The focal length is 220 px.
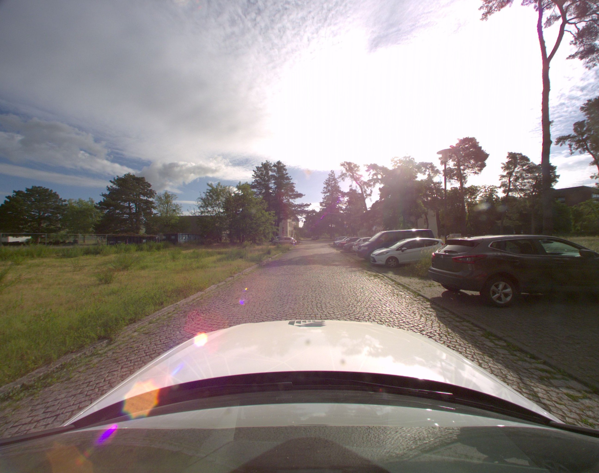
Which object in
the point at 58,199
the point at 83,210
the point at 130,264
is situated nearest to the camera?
the point at 130,264

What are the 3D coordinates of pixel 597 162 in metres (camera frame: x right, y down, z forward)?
(41.96, -10.22, 32.01)

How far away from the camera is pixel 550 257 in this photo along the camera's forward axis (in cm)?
499

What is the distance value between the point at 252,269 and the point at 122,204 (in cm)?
6344

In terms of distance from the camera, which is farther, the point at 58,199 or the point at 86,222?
the point at 58,199

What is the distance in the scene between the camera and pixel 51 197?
64947 millimetres

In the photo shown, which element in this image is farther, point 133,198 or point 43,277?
point 133,198

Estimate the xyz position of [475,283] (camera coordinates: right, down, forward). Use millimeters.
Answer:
(3865, 1065, 5029)

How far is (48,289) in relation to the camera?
6.63m

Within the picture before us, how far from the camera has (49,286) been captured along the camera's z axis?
7.25 metres

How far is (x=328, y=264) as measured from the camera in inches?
483

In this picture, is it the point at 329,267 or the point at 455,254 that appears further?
the point at 329,267

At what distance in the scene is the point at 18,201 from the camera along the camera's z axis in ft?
193

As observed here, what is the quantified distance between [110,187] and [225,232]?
4246cm

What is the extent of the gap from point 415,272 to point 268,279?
19.9ft

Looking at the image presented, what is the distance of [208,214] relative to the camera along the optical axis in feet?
112

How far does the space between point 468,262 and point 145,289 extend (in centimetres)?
829

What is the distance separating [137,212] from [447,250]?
7000cm

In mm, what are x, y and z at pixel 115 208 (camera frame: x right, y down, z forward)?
(-45598, -6457, 54208)

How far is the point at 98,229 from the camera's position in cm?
5371

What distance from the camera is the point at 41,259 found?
47.3 feet

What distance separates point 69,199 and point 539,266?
312ft

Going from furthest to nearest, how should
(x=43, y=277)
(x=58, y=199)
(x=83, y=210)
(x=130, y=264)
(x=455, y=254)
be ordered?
(x=58, y=199)
(x=83, y=210)
(x=130, y=264)
(x=43, y=277)
(x=455, y=254)
